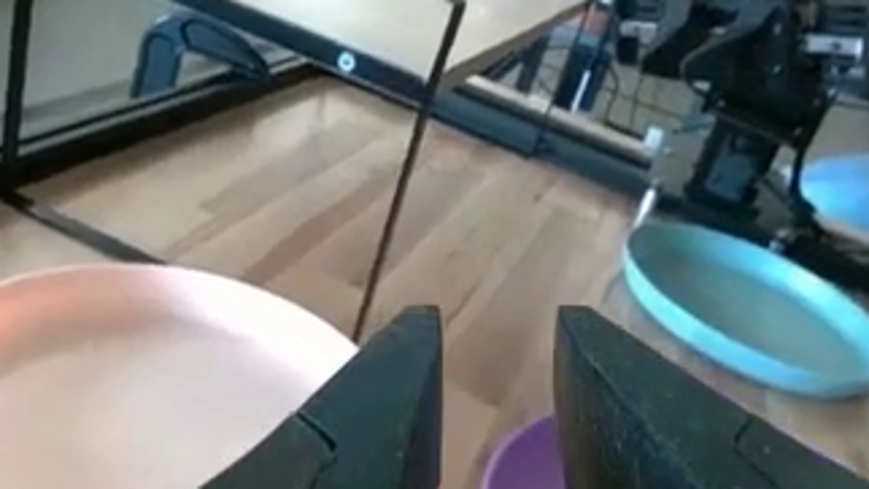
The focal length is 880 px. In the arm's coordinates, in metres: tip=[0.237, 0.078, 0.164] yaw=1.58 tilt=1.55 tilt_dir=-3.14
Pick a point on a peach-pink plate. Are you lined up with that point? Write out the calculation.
Peach-pink plate: at (90, 387)
Spot straight below the gripper: below the picture
Error right in the picture ~ -0.102 m
Error up in the picture ~ 0.201 m
Picture right, in the arm's axes = (cos(yaw), sin(yaw)) = (cos(1.58), sin(1.58)) = (-0.009, 1.000)
Picture up, in the arm's axes = (-sin(yaw), cos(yaw)) = (-1.000, -0.009)
Move = error right * picture right + error up * picture up = -0.102 * (-0.009, 1.000) + 0.201 * (-1.000, -0.009) = (-0.200, -0.104) m
Goal = tip + move = (0.237, 0.078) + (-0.200, -0.104) = (0.037, -0.026) m
Distance to move = sqrt((-0.200)**2 + (-0.104)**2) = 0.225 m
Lined up (within 0.02 m)? 0.225 >= 0.02, so no
